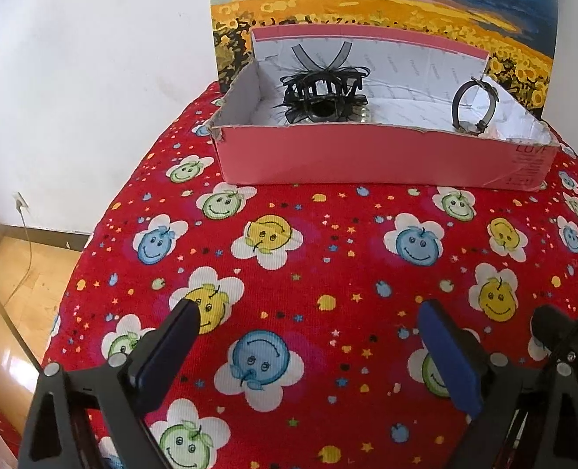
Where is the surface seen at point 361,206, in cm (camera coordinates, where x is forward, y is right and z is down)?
(16.6, 4.6, -1.8)

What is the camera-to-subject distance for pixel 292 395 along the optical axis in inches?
3.99

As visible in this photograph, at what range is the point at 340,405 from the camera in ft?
0.314

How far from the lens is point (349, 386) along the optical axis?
101 mm

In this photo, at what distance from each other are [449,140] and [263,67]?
0.218 metres

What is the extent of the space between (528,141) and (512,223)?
11.4 cm

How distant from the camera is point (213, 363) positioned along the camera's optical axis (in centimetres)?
11.3

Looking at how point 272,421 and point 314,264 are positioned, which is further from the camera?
point 314,264

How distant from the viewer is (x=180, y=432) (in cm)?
9.0

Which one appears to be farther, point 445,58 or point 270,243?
point 445,58

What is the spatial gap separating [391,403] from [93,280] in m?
0.188

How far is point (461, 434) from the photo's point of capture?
0.075m

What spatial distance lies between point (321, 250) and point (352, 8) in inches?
11.39

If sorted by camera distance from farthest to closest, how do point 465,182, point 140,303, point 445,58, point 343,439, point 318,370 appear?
1. point 445,58
2. point 465,182
3. point 140,303
4. point 318,370
5. point 343,439

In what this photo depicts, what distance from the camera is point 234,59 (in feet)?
0.951

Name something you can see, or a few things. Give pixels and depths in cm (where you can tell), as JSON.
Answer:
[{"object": "red smiley-print cloth", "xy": [310, 257], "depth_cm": 14.7}, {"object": "sunflower-field painting", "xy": [380, 3]}, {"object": "pink cardboard box", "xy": [354, 154], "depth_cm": 15.8}, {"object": "dark strap bracelet", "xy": [472, 104]}]

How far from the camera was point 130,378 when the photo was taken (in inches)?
2.39

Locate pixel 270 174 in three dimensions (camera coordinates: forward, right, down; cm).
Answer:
(17.8, -1.2, -4.1)
